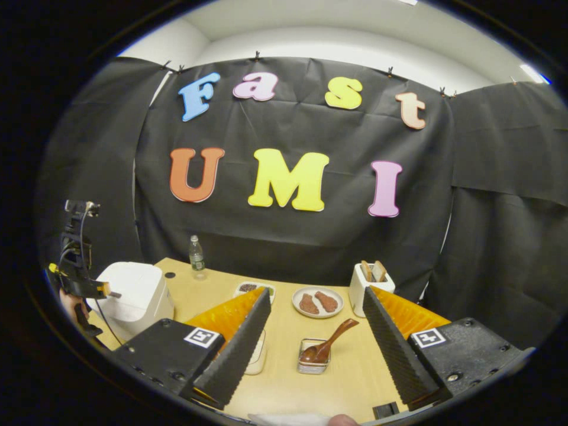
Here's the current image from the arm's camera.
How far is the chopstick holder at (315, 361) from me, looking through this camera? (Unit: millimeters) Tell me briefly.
The chopstick holder at (315, 361) is at a depth of 307mm.

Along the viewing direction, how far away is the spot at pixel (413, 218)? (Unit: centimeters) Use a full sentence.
The z-distance from the camera to the spot at pixel (413, 218) is 84.5cm.

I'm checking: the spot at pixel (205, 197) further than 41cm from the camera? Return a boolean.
true

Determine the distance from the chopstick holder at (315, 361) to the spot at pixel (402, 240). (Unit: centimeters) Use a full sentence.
In the real scene, the chopstick holder at (315, 361) and the spot at pixel (402, 240) are separated by 82.2cm, point to point.

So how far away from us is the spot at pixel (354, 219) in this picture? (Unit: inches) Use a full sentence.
The estimated depth of the spot at pixel (354, 219) from the camera is 34.3in.

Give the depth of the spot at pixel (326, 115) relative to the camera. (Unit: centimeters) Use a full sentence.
The spot at pixel (326, 115) has a depth from the camera of 84.5cm.

